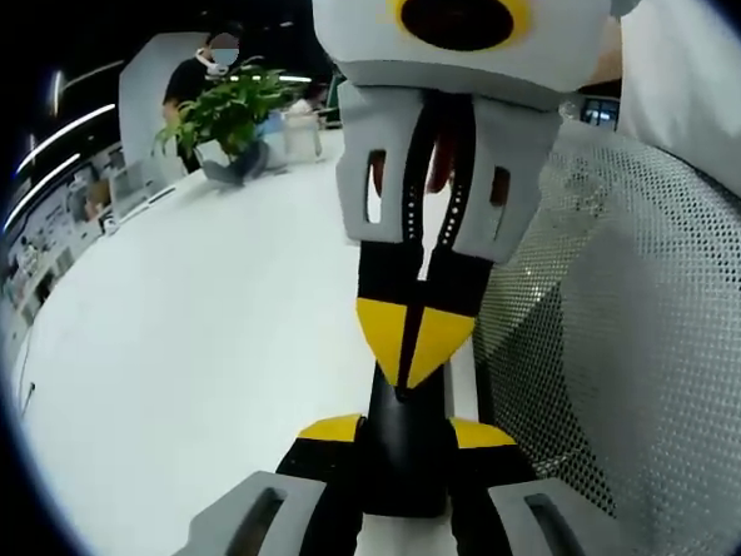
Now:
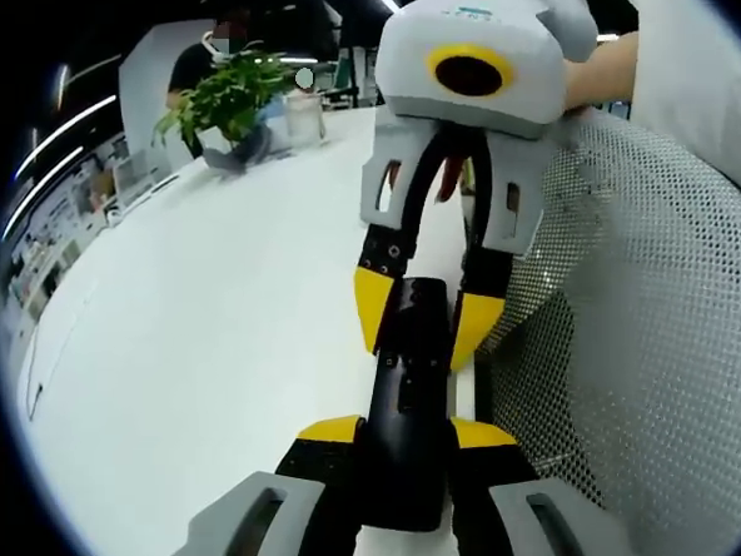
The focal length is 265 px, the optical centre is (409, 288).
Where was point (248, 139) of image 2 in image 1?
[246, 154]
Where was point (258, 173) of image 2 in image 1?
[255, 188]
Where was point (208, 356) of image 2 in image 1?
[208, 358]
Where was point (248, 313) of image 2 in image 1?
[248, 319]
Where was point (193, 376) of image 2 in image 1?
[193, 377]
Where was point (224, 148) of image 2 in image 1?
[223, 161]
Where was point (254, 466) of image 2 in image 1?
[255, 465]
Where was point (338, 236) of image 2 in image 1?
[335, 249]
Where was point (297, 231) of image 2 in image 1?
[295, 243]
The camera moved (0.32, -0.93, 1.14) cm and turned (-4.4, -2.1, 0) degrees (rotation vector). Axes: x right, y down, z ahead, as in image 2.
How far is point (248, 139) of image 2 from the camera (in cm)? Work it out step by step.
In image 1: (246, 154)
Lens distortion: too large to triangulate
Estimated depth: about 46.6 cm
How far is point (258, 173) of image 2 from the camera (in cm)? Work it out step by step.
In image 1: (255, 188)
Lens distortion: too large to triangulate
Estimated depth: about 43.6 cm
